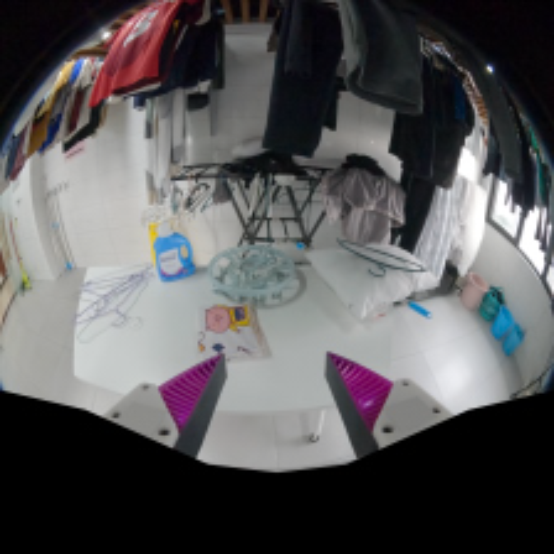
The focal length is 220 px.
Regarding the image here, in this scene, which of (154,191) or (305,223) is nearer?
(154,191)

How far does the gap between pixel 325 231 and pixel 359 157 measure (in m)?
0.853

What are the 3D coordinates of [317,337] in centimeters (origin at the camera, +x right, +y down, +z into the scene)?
(12.0, 18.2, 61.7)

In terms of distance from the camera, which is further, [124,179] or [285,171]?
[124,179]

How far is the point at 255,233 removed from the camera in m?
1.403

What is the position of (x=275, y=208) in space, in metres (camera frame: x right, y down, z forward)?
(-0.014, -0.588, 1.836)

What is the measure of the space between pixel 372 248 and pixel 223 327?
631mm

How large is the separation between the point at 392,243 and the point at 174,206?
158.3cm

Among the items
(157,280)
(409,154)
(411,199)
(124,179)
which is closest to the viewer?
(157,280)

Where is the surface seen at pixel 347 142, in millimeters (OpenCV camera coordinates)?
(608, -1161, 1542)

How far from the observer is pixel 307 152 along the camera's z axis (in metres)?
0.459

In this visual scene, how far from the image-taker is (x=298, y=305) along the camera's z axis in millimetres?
734

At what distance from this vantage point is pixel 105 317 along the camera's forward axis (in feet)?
1.881

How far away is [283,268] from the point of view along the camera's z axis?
813 mm

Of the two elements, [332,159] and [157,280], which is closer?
[157,280]

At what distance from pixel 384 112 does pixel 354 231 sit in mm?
1288

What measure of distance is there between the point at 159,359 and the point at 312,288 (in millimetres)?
588

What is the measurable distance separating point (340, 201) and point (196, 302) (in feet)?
3.239

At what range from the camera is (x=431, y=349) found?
61.48 inches

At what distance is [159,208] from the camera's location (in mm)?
1145

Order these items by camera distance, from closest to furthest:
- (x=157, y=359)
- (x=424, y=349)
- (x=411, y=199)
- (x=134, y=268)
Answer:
1. (x=157, y=359)
2. (x=134, y=268)
3. (x=411, y=199)
4. (x=424, y=349)

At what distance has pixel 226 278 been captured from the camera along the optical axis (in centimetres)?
81.5

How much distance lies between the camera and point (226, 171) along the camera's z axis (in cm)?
119.9
